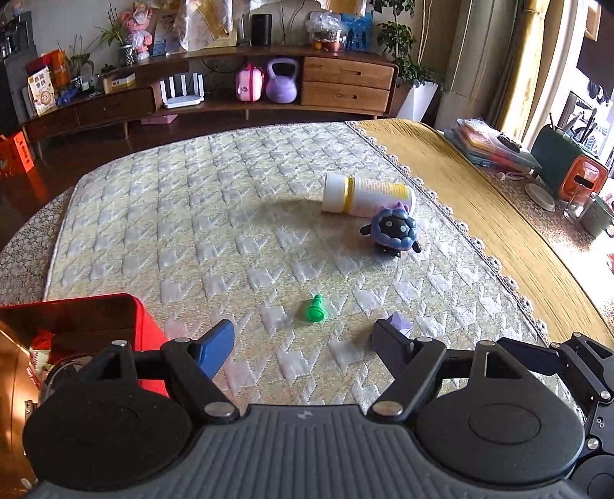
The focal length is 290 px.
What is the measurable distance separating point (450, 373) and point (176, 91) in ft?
6.105

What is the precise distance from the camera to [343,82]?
133.1 centimetres

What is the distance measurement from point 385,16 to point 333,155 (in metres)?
1.524

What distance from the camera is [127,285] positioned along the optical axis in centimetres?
24.7

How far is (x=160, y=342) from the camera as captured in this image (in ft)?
0.634

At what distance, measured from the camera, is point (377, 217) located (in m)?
0.281

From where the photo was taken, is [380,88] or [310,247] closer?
[310,247]

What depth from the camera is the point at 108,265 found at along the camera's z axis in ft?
0.855

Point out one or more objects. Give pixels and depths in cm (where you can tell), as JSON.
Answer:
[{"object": "purple block", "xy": [400, 321]}, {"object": "yellow runner", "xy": [480, 207], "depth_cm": 38.4}, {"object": "red tin", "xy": [80, 319], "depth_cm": 18.0}, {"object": "low wooden sideboard", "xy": [214, 92], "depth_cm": 152.1}]

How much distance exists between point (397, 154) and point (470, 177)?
0.145 meters

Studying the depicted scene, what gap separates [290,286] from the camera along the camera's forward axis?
264mm

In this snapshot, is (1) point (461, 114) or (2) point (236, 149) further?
(1) point (461, 114)

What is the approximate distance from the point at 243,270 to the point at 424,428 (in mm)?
239

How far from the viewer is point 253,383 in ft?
0.661

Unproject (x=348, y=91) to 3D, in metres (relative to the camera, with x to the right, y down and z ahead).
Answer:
(0.245, -0.893, 1.372)

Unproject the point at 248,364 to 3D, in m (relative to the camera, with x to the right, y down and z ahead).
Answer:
(-0.043, 0.085, 0.211)

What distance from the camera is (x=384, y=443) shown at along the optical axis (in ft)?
0.153

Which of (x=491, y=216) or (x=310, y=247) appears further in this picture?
(x=491, y=216)
